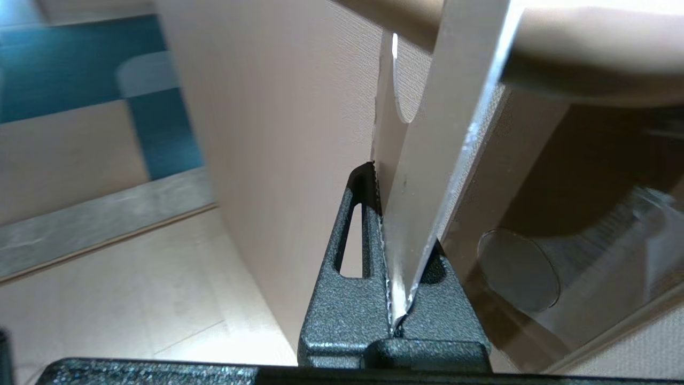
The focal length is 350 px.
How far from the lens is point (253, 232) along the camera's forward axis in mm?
754

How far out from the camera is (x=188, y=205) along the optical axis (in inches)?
52.25

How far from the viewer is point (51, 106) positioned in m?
1.84

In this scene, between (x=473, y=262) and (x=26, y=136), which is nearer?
(x=473, y=262)

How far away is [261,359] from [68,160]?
131.6cm

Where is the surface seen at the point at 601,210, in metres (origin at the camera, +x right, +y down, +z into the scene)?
(0.076, 0.004, 0.100)

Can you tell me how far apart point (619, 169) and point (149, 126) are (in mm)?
1937

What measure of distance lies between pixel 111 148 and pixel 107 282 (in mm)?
743

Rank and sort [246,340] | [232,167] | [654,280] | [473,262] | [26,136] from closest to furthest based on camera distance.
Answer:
[654,280] → [473,262] → [232,167] → [246,340] → [26,136]

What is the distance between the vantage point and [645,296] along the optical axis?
9.9 cm

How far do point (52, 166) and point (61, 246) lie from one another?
1.714ft

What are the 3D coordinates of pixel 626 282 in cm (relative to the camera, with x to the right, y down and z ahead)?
(8.4, 2.6, 10.2)

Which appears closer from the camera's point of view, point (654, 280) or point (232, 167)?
point (654, 280)

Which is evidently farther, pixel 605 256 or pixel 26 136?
pixel 26 136

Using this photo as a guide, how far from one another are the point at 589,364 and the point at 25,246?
1.62 m

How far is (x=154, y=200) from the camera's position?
4.435ft

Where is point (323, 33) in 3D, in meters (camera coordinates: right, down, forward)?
(-0.012, -0.101, 0.215)

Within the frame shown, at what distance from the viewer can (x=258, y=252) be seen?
0.80m

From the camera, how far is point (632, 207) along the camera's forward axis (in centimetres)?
9.3

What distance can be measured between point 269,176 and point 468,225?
351 mm

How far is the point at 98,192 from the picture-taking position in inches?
55.23

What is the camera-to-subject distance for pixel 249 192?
2.027 feet

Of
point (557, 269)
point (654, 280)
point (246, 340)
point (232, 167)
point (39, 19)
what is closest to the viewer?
point (654, 280)
